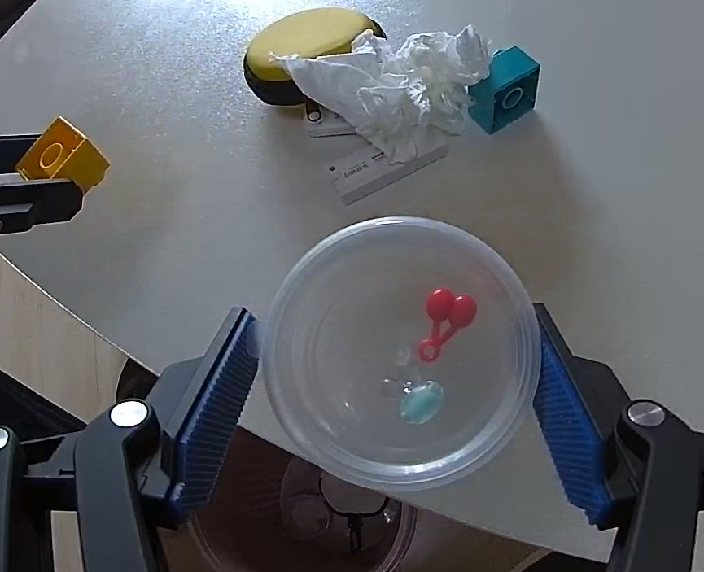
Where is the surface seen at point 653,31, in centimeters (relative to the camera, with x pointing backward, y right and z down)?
(-24.1, 18.9, -15.2)

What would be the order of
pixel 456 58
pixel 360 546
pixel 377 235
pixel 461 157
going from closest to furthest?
pixel 377 235 → pixel 456 58 → pixel 461 157 → pixel 360 546

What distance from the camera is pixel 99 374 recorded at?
0.73 metres

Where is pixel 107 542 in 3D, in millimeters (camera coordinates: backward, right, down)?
(-54, -32, 35)

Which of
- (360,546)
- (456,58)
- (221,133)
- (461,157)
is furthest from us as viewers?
(360,546)

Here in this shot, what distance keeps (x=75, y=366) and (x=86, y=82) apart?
584 millimetres

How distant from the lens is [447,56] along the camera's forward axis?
0.21 meters

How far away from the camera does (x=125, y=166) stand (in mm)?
272

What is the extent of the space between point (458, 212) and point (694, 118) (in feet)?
0.48

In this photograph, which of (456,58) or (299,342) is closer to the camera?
(299,342)

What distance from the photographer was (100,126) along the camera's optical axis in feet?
0.96

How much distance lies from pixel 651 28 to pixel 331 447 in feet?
1.00

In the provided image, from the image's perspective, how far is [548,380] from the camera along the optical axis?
3.69 inches

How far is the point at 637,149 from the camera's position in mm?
216

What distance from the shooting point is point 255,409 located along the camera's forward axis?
0.678 feet

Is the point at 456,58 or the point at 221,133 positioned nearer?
the point at 456,58

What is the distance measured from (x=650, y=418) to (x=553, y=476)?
0.12 m

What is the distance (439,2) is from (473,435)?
0.913 feet

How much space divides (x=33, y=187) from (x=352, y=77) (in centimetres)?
13.9

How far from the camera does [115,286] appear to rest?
0.794 ft

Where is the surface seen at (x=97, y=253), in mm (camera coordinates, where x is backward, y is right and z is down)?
(-252, -141, -13)

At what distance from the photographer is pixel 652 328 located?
7.31 inches

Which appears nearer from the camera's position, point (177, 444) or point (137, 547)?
point (137, 547)
